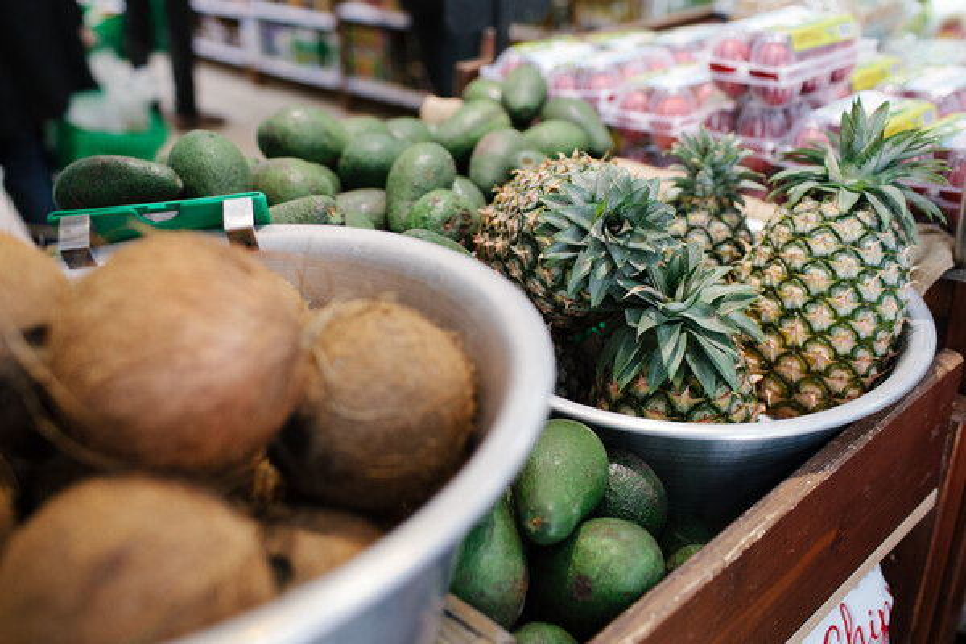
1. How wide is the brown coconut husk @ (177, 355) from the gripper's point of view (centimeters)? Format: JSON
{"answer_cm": 11.8}
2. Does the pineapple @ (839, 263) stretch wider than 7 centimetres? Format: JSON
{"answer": true}
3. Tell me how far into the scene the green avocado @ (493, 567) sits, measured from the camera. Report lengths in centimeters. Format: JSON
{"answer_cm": 60.0}
